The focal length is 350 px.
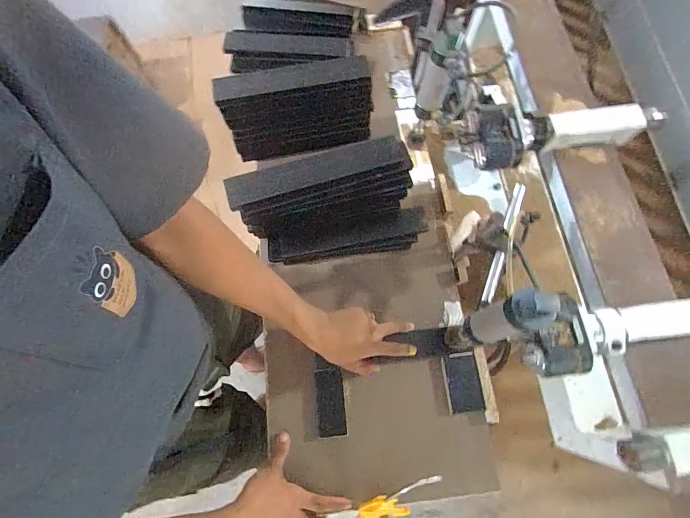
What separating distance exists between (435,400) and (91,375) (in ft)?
1.735

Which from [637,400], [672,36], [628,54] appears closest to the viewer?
[637,400]

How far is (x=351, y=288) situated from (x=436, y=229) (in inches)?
8.25

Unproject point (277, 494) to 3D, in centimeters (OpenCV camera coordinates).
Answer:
(-10.3, 35.6, 52.5)

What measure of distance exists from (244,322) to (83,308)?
0.478 meters

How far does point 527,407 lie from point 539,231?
0.794 metres

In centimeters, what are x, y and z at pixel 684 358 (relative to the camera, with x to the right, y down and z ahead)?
(67.1, 19.8, 68.7)

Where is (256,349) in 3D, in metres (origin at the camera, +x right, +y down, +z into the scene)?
(-0.353, 0.362, 1.392)

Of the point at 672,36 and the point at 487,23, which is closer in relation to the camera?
the point at 487,23

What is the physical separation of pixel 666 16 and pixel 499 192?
1.322 metres

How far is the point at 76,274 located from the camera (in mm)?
219

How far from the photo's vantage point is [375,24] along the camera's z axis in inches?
34.26

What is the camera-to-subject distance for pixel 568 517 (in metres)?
1.316

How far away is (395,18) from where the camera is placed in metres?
0.854

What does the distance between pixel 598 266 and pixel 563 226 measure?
0.118m

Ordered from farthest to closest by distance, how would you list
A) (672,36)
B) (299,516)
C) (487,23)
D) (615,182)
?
(672,36), (487,23), (615,182), (299,516)

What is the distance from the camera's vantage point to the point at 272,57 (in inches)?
31.20

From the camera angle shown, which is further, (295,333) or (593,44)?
(593,44)

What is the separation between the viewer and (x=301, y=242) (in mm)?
636

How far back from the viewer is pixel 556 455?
1309 millimetres

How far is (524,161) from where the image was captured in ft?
3.454

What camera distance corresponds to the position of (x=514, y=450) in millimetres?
1385

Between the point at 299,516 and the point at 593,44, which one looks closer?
the point at 299,516
